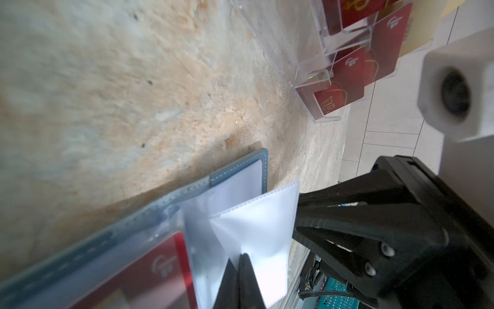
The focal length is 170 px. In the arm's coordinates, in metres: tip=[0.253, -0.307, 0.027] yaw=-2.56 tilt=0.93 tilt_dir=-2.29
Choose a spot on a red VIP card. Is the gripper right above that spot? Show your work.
Red VIP card: pixel (153, 283)
Where the gripper would land: (221, 255)
Error right in the image ≈ -0.038 m
Error up in the image ≈ 0.013 m (as if seen from straight overhead; perspective puts the point's pixel below the landing spot)
Image right, in the arm's axes = (cos(yaw), sin(yaw)) = (cos(-2.56), sin(-2.56)) = (-0.836, -0.549)
Image up, in the arm's axes = (-sin(yaw), cos(yaw)) = (0.549, -0.836)
Move = error right × image right + error up × image up = -0.038 × (-0.836, -0.549) + 0.013 × (0.549, -0.836) = (0.039, 0.010) m
Goal = tip + move = (0.253, -0.307) + (0.039, 0.010) = (0.292, -0.297) m
Distance to move = √(0.039² + 0.010²) = 0.040 m
Lined up (within 0.02 m)? 0.040 ≥ 0.02, so no
